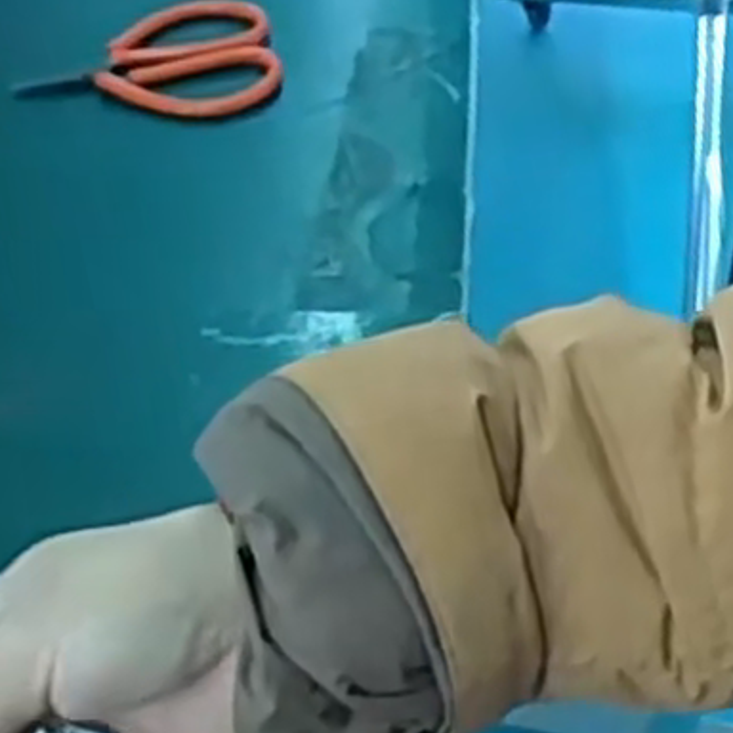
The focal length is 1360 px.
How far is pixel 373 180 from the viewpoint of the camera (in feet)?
1.91

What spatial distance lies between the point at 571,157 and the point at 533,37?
19.2 cm

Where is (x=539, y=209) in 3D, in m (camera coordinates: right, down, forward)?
(0.265, -0.239, 2.114)

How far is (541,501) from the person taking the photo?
323 millimetres

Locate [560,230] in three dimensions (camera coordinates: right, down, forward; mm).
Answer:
(299, -208, 2123)

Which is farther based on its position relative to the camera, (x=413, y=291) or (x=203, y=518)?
(x=413, y=291)

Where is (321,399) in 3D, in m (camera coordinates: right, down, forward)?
(-0.011, 0.008, 0.326)

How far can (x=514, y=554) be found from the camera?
0.31 meters

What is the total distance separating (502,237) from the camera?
2.14 meters

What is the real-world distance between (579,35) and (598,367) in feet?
5.56

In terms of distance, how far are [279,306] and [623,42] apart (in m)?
1.52

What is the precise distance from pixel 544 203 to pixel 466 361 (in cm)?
180.5

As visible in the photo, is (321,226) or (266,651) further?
(321,226)

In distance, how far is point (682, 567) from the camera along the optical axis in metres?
0.31

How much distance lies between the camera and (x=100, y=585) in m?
0.33

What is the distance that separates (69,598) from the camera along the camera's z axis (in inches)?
12.71

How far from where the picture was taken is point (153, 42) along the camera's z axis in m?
0.65

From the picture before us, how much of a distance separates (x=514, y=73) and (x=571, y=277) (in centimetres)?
33.3

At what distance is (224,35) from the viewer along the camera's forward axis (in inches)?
25.75

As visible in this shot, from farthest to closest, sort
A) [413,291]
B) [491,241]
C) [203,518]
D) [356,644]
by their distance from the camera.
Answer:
[491,241] → [413,291] → [203,518] → [356,644]

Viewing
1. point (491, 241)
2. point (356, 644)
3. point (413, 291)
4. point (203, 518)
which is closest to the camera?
point (356, 644)
